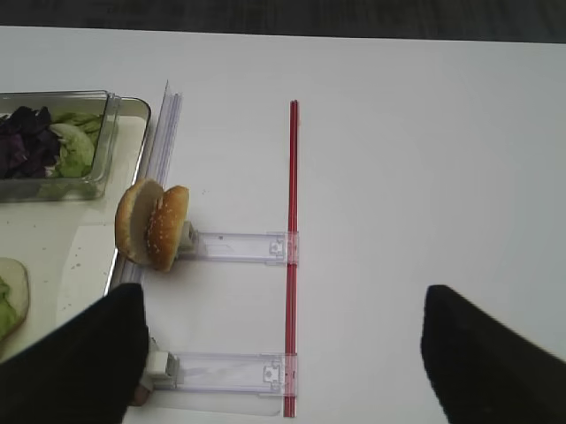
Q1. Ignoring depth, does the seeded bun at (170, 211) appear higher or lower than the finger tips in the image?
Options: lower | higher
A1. higher

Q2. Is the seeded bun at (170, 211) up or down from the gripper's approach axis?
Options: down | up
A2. down

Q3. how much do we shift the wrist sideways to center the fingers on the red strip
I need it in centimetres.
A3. 1.0 cm to the right

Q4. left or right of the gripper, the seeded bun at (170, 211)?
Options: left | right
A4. left

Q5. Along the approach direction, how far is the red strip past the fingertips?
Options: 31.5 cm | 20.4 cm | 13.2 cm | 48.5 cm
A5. 31.5 cm

